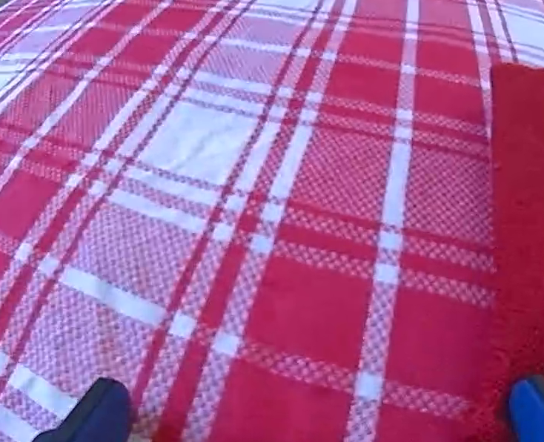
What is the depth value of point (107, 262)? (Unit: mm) 144 millimetres.
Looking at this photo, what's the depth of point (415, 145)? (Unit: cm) 17.5 centimetres.
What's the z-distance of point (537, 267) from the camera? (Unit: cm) 11.1 centimetres.
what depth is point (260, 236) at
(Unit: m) 0.150 metres.
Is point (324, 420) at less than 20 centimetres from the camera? Yes.
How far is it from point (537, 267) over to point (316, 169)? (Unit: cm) 8.8 centimetres.
